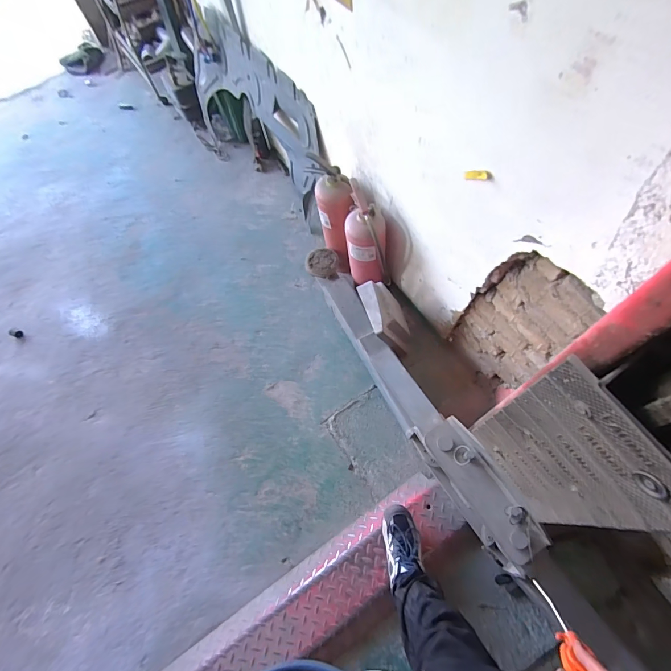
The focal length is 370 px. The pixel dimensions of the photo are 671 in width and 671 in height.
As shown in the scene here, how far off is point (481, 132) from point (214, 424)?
1.181 m

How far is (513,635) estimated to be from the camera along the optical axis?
37.27 inches

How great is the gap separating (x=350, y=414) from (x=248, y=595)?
64.2 cm

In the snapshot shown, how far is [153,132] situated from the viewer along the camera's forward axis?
215.2 cm

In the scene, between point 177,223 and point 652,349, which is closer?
point 652,349

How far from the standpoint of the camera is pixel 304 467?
1.233 m

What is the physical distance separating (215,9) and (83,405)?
1577 mm

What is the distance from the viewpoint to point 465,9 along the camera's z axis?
64.6 centimetres

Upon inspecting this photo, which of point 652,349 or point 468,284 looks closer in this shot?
point 652,349

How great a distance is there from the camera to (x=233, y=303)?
1552mm

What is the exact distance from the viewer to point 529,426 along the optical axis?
650 mm

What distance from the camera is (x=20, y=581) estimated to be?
1.147 metres

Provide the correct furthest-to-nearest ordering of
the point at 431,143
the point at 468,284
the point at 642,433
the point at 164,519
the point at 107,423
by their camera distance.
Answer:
the point at 107,423
the point at 164,519
the point at 468,284
the point at 431,143
the point at 642,433

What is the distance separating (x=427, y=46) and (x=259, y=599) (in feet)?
4.722

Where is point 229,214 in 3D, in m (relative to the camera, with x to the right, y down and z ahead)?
(-0.482, -0.543, 1.802)

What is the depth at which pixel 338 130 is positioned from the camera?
1.209 metres

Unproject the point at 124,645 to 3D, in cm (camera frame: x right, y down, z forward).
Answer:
(-61.7, 91.8, 104.1)

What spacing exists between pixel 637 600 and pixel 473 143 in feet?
4.311

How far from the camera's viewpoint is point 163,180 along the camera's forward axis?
1969 mm

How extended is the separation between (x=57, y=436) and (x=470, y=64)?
1663 millimetres

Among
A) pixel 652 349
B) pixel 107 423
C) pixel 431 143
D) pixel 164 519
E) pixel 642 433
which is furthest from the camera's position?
pixel 107 423

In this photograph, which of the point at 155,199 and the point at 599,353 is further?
the point at 155,199

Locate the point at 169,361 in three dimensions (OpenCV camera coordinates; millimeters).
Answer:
(-642, 111, 1479)
